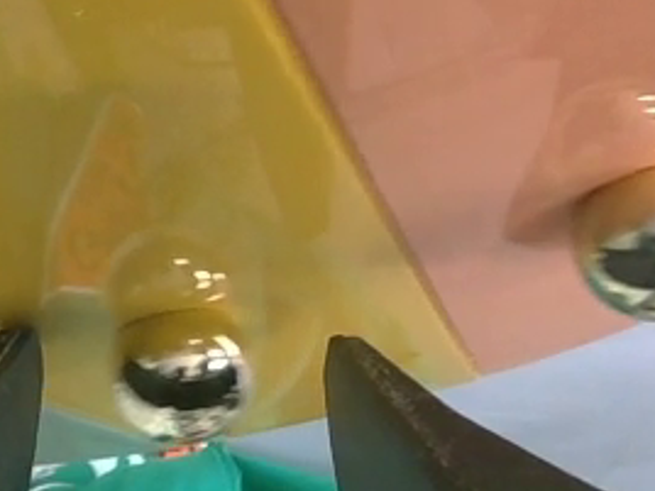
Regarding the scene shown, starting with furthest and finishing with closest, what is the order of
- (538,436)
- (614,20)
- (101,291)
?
1. (538,436)
2. (101,291)
3. (614,20)

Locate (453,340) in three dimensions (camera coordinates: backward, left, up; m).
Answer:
(-0.180, -0.022, -0.017)

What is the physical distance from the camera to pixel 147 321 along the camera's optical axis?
142mm

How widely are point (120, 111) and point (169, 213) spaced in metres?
0.023

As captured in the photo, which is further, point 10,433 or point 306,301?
point 306,301

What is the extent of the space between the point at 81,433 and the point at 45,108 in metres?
0.109

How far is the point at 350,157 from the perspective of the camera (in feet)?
0.385

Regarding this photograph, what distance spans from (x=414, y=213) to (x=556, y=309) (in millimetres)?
53

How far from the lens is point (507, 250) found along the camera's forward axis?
0.149 metres

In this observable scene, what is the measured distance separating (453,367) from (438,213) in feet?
0.221

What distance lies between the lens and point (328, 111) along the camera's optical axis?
0.355 ft

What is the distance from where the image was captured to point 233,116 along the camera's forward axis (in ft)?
0.345

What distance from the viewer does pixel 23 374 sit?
5.09 inches

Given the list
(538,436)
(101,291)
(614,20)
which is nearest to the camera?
(614,20)

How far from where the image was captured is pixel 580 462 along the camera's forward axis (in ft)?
1.582

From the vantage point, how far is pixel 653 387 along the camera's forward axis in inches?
18.38

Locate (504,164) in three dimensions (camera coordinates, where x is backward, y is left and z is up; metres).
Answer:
(-0.126, -0.022, 0.010)

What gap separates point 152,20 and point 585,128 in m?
0.057

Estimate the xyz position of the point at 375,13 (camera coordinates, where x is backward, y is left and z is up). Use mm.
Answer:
(-95, -4, 23)

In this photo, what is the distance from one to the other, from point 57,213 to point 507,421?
392 millimetres

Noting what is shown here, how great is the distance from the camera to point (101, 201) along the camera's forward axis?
0.378ft

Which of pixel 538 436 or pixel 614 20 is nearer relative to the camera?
pixel 614 20
